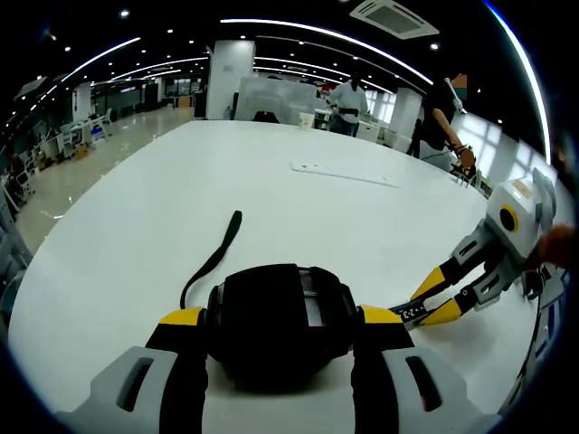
Which has more distance from the camera: point (392, 155) or point (244, 207)? Reply in plain English.
Checking point (244, 207) against point (392, 155), the farther from the camera turns out to be point (392, 155).

Check whether the distance from the camera to point (275, 199) is below 0.45 metres.
Yes.

Please report the distance between the lens and point (403, 183). Reply in plain English.
Point (403, 183) appears at a camera distance of 0.503 metres.

Calculate the distance from point (392, 155) to point (308, 92). Reply in plain English.
The actual distance between point (392, 155) and point (308, 92) is close to 0.593 metres.

